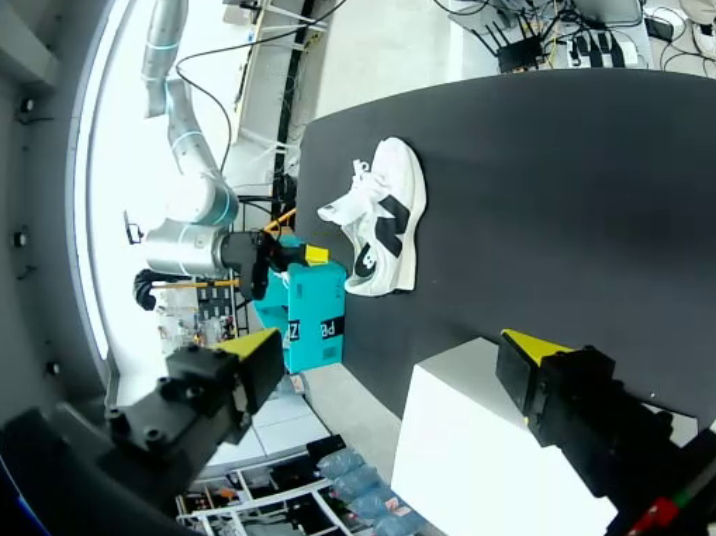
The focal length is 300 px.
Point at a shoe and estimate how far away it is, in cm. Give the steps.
Location: (377, 215)
Endpoints: (341, 229), (425, 207)
Size in the image = sqrt((425 - 341)^2 + (229 - 207)^2) = 87 px
Physical size: about 14.8 cm
Distance = focal length * physical size / size in the image = 300 * 14.8 / 87 = 51.0 cm
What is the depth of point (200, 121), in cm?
264.1
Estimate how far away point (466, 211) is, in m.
0.451
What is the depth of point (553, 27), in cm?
80.0
